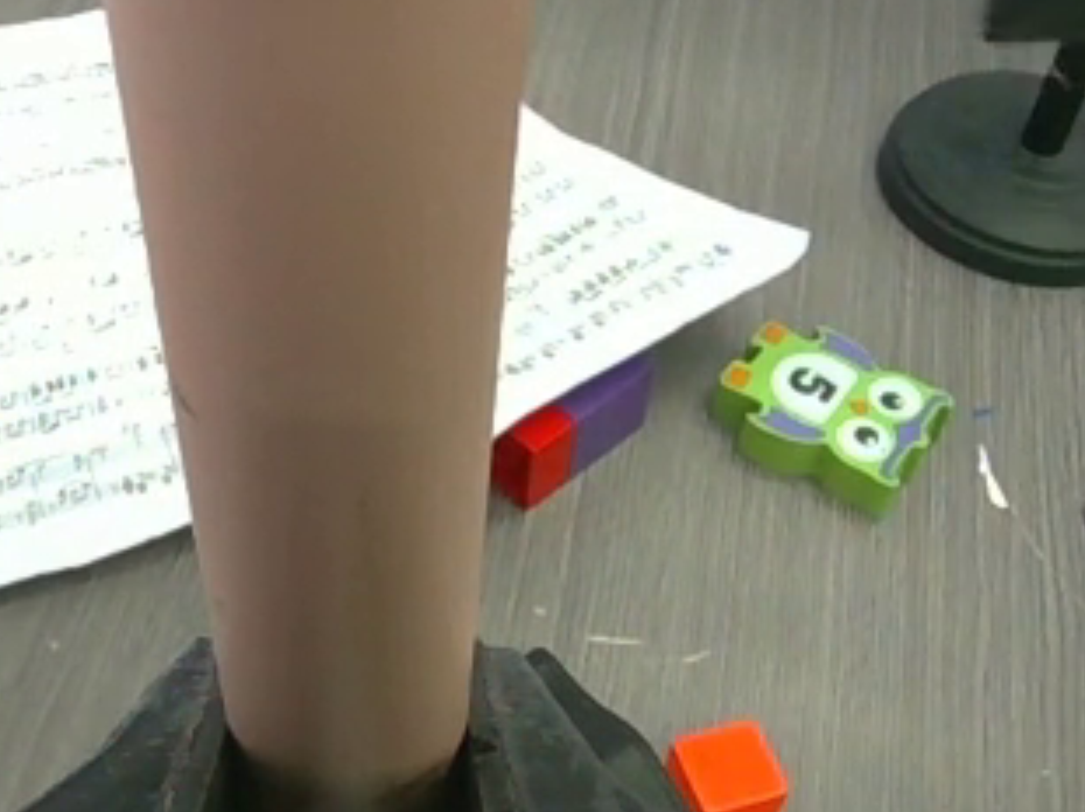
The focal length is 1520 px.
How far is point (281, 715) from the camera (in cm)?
10.8
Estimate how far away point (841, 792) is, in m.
0.441
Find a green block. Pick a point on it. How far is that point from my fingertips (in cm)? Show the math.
Where the fingertips would meet: pixel (342, 674), depth ≈ 14.9 cm
Green block: pixel (834, 421), depth ≈ 50.3 cm
Forward = object depth - fingertip depth = 50.3 - 14.9 = 35.4 cm
Right of the fingertips ≈ 15.8 cm
Down from the fingertips ≈ -4.1 cm
Straight-line distance = √(forward² + right² + down²) = √(35.4² + 15.8² + (-4.1)²) = 39.0 cm
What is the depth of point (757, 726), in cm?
42.7
